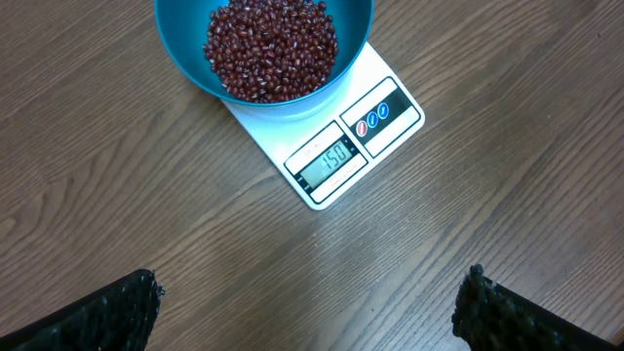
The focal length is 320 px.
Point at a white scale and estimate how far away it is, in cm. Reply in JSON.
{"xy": [328, 136], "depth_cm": 31.4}
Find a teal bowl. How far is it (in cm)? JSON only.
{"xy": [182, 15], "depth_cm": 26.1}
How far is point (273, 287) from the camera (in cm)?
32.1
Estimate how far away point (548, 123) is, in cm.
34.4
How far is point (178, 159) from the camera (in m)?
0.329
